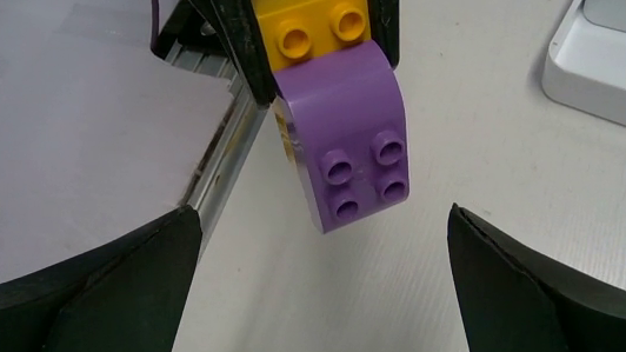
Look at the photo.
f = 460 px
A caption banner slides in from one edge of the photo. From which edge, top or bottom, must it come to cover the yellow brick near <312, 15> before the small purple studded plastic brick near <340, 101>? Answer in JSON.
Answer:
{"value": "top"}
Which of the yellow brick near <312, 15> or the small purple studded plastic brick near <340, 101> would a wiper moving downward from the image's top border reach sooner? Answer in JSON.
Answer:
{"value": "the yellow brick"}
